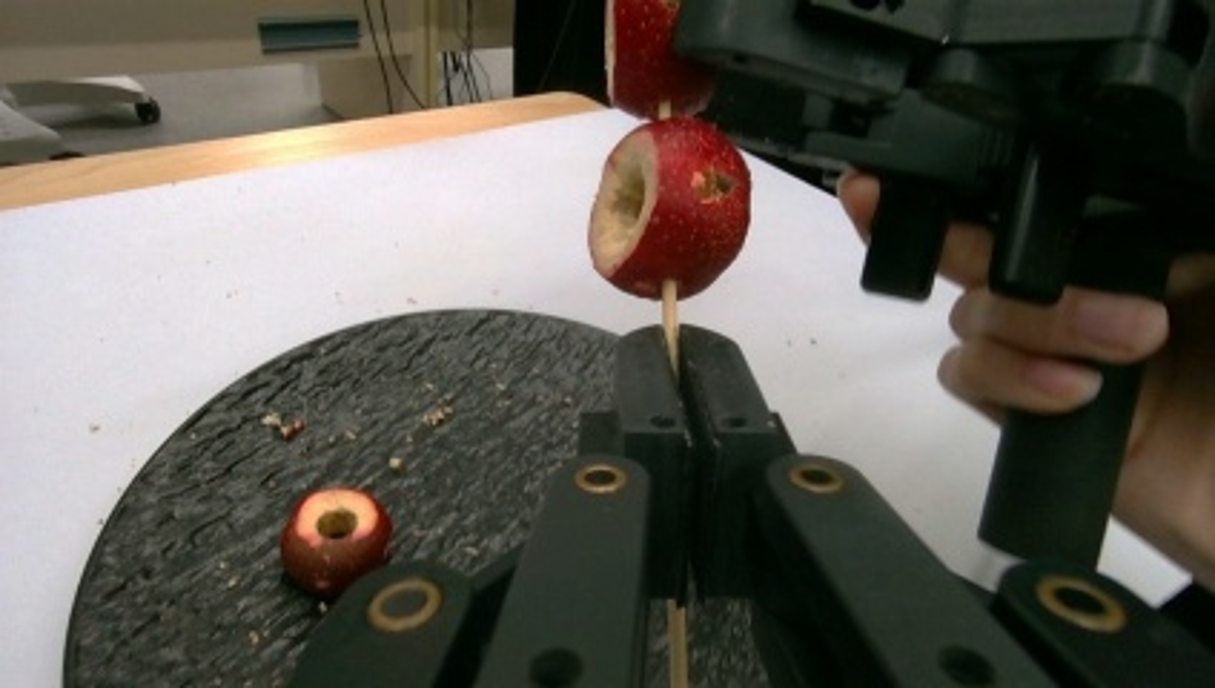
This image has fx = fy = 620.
The real width of the red cored fruit seen at x=671, y=202 is roughly 2.4 centimeters.
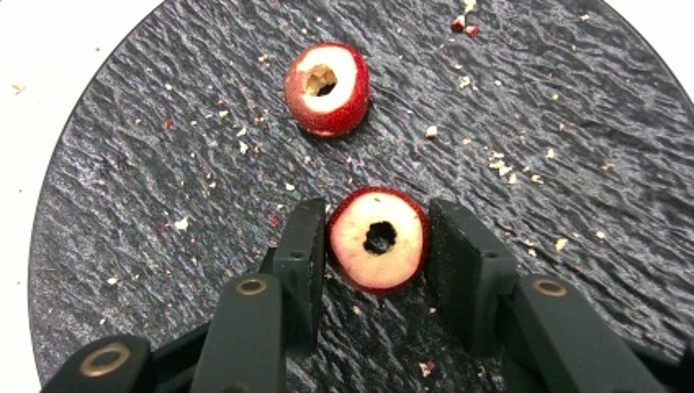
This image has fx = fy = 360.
The real width of the cut red fruit seen at x=326, y=81 is roughly 2.7 centimeters.
